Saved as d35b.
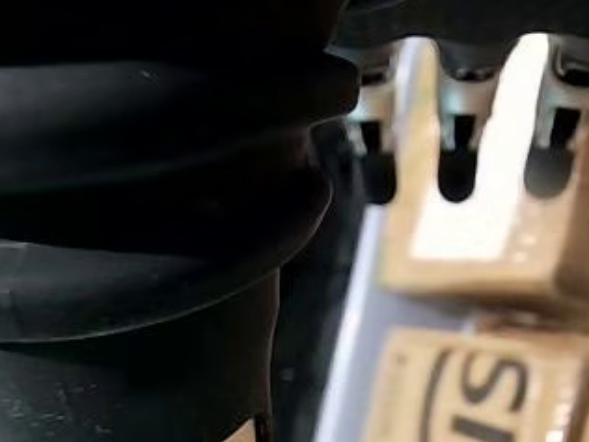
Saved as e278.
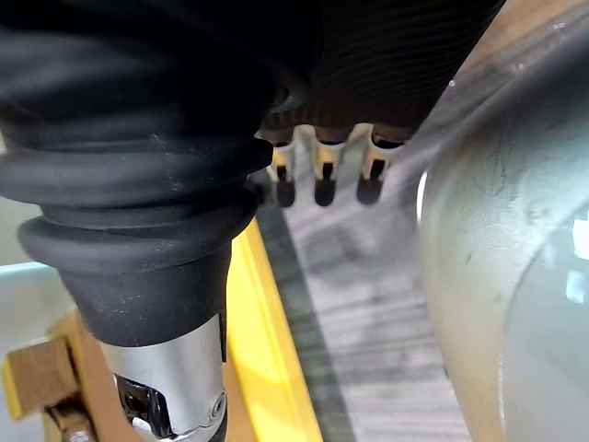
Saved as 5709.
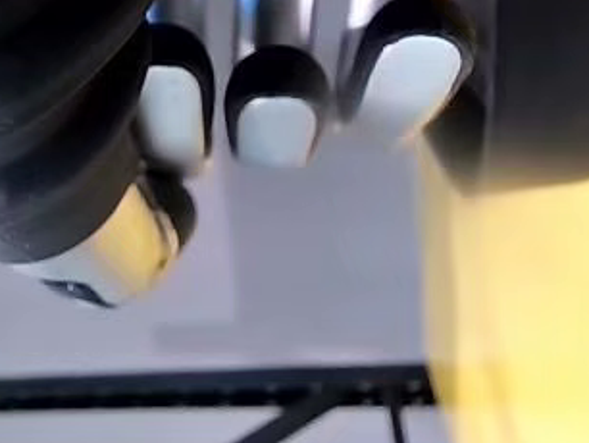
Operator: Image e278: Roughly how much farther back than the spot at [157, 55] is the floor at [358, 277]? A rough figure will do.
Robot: ~62 cm.
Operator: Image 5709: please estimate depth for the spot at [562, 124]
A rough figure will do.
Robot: ~16 cm.
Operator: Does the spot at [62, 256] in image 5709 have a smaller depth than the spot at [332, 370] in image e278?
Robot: Yes.
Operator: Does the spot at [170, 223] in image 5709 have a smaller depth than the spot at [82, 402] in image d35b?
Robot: No.
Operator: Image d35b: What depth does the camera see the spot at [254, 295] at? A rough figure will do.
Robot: ~7 cm.
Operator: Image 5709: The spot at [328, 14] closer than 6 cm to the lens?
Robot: No.
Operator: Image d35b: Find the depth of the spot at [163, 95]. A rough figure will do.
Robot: ~5 cm.
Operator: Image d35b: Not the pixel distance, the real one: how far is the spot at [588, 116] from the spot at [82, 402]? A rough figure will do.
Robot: ~13 cm.
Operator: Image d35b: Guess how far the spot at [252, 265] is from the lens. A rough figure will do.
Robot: ~6 cm.
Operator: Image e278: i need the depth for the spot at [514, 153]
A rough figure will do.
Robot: ~11 cm.
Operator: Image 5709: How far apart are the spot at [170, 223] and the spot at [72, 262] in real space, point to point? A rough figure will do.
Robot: ~3 cm.
